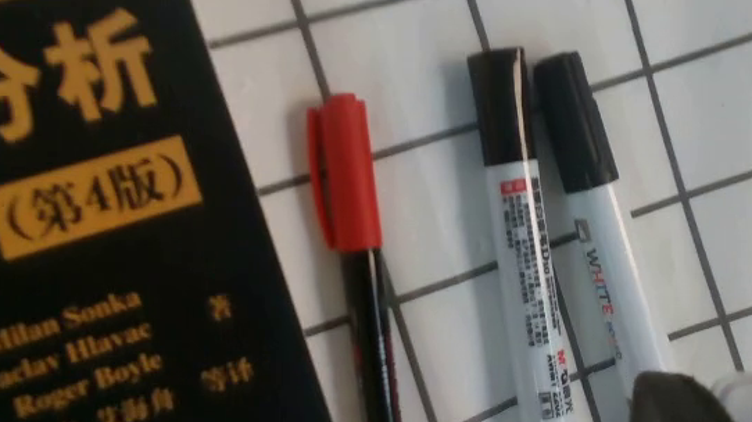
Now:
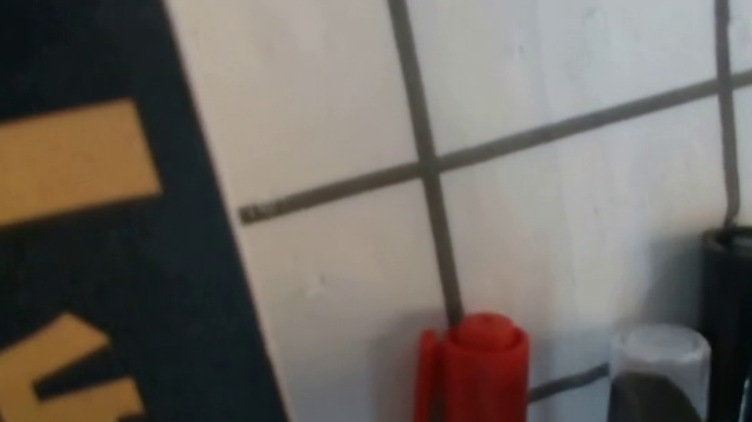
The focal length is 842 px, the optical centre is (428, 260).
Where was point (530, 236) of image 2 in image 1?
[366, 62]
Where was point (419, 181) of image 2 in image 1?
[298, 29]
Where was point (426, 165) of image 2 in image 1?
[301, 20]
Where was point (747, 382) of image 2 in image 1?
[486, 116]
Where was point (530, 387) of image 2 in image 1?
[377, 144]
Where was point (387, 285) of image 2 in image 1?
[287, 84]
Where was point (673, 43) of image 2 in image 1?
out of view
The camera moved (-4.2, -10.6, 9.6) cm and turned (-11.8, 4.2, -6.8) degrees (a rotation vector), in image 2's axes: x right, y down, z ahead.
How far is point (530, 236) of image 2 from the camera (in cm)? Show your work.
In image 1: (366, 62)
Lens distortion: small
Without the rotation = (366, 62) rotated by (11.8, -4.2, 6.8) degrees = (333, -146)
Parallax in y = -146 - 236 = -382 px
Pixels from centre = -146 - 260 = -406 px
Depth = (focal length * move down - pixels from centre * move ahead) / parallax = (842 * (-10.6) - (-406) * 9.6) / (-382) = (-8925.2 - (-3897.6)) / (-382) = -5027.6 / (-382) = 13.2 cm
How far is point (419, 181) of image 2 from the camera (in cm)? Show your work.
In image 1: (298, 29)
Lens distortion: small
Without the rotation = (298, 29) rotated by (11.8, -4.2, 6.8) degrees = (262, -196)
Parallax in y = -196 - 181 = -377 px
Pixels from centre = -196 - 260 = -456 px
Depth = (focal length * move down - pixels from centre * move ahead) / parallax = (842 * (-10.6) - (-456) * 9.6) / (-377) = (-8925.2 - (-4377.6)) / (-377) = -4547.6 / (-377) = 12.1 cm
